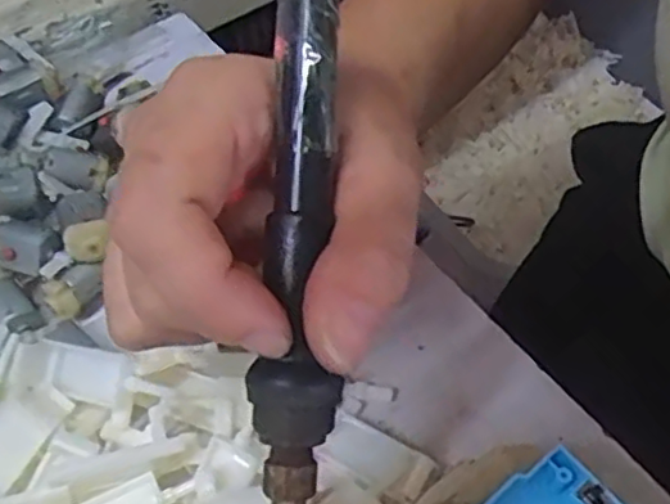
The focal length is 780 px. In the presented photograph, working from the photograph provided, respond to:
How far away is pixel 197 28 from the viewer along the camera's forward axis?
1.374 ft

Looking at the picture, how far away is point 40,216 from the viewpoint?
324 mm

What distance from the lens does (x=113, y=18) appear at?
408 mm

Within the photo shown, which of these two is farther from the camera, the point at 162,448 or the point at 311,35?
the point at 162,448

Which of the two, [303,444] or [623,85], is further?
[623,85]

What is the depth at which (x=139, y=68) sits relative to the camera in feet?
1.311

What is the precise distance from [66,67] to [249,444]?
22.6cm

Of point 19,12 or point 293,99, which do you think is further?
point 19,12

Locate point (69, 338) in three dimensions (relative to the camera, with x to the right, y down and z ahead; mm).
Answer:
(-95, 31, 290)

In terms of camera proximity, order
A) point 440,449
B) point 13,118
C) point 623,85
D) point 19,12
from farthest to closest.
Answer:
point 623,85
point 19,12
point 13,118
point 440,449

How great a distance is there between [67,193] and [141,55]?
0.382 feet

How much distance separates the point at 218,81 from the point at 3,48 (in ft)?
0.803

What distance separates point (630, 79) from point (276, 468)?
3.380 ft

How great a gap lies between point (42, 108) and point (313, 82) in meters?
0.192

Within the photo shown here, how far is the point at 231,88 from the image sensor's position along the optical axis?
0.188 m

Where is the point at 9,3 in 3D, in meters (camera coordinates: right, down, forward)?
(-0.168, -0.129, 0.413)

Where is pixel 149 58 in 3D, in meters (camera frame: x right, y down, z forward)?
(-0.095, -0.099, 0.404)

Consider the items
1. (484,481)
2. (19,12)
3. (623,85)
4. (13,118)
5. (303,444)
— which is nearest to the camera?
(303,444)

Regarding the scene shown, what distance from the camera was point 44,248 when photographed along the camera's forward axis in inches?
11.97

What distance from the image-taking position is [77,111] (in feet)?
1.130

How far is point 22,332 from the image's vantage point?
0.993 feet

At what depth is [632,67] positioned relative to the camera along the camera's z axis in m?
1.064

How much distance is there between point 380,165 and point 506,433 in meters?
0.134
